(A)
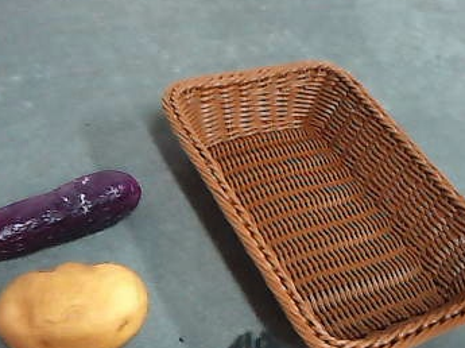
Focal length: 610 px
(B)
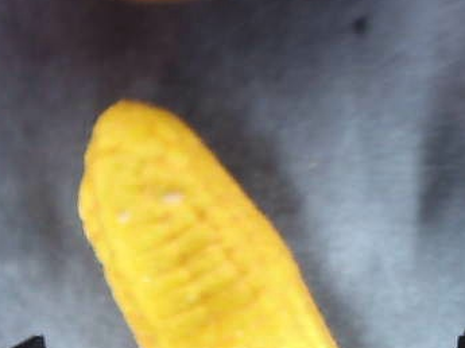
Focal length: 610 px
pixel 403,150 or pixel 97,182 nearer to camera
pixel 97,182
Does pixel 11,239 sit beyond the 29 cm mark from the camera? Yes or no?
no
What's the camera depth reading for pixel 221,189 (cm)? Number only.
12.8
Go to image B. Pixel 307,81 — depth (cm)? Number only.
15.7
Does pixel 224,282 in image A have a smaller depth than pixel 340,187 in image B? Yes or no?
no
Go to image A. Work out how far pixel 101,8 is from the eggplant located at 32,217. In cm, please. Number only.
34.6
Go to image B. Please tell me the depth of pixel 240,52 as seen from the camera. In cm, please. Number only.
15.4
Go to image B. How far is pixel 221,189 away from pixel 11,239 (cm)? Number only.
5.6
